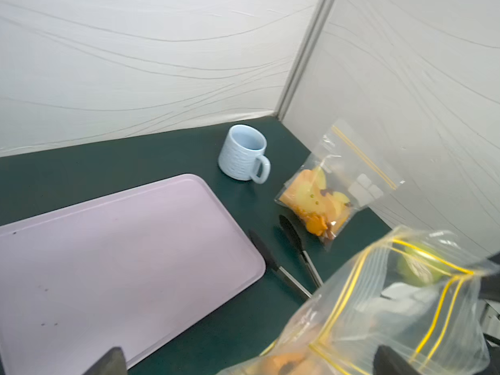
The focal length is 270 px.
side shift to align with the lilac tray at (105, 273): 22.2 cm left
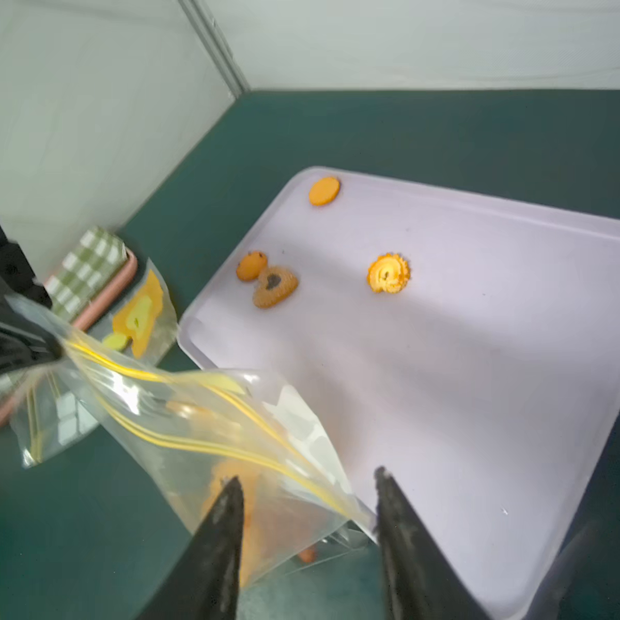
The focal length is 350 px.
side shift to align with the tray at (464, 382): 11.2 cm right
